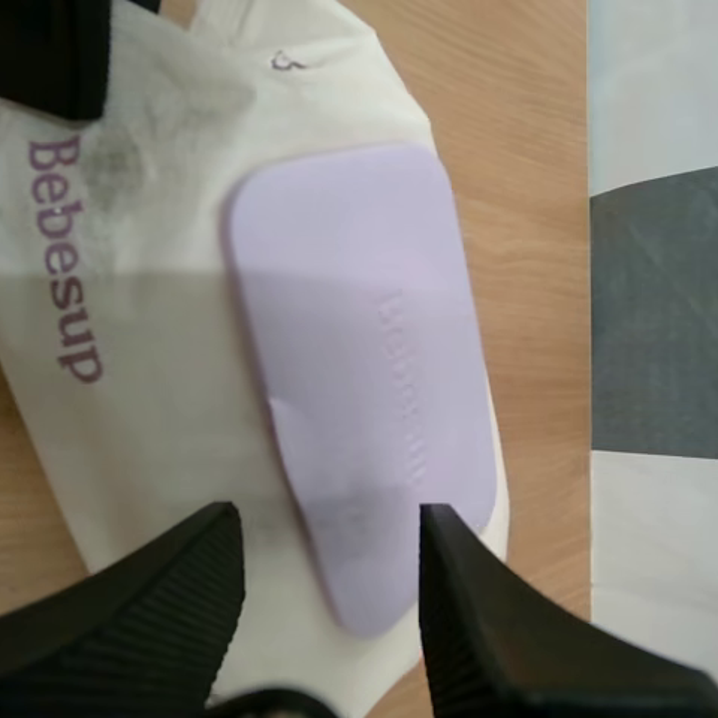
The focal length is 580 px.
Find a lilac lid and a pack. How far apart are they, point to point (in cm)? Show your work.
Lilac lid: pixel (367, 376), depth ~ 14.3 cm
Pack: pixel (142, 299), depth ~ 11.9 cm
Gap in the image plane ~ 4.8 cm
Depth gap = 14.3 - 11.9 = 2.4 cm
Total distance = sqrt(gap in the image plane**2 + depth gap**2) = sqrt(4.8**2 + 2.4**2) = 5.4 cm
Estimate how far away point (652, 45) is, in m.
0.336
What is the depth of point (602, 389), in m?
0.349
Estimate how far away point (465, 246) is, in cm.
28.4
